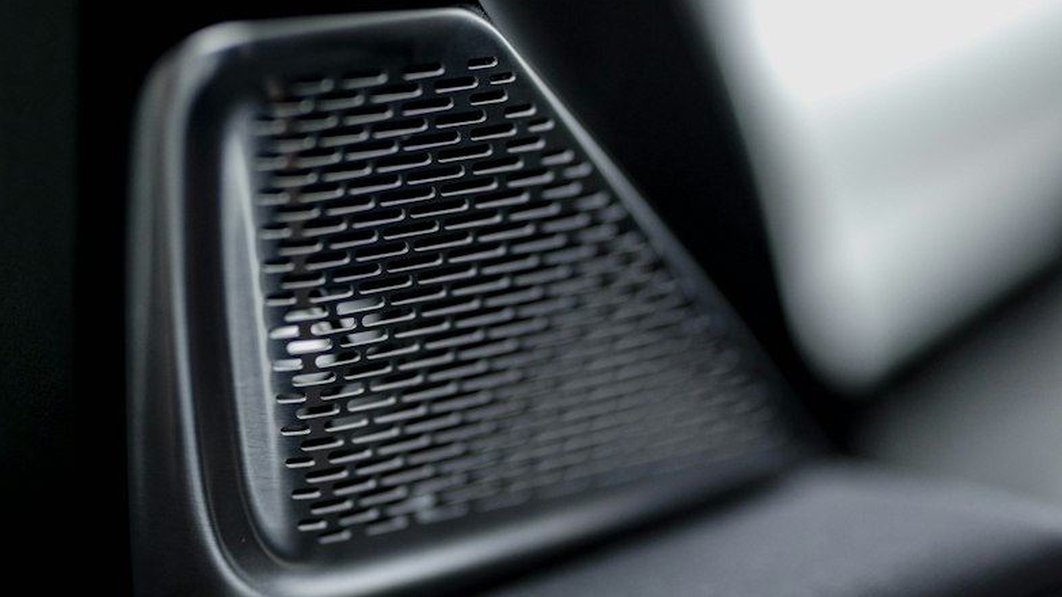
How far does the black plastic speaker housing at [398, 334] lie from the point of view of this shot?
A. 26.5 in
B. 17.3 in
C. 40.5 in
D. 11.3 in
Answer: B
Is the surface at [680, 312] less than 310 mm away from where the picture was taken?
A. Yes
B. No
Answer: B
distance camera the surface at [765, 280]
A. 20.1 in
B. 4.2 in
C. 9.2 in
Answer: A
